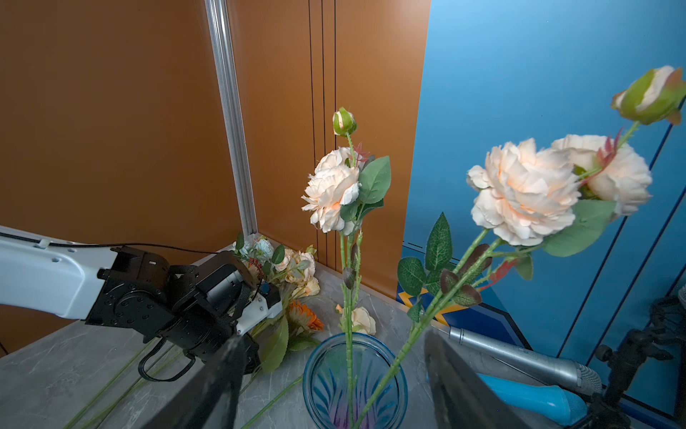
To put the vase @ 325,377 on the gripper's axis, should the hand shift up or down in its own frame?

down

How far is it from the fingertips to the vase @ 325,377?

about 20.1 cm

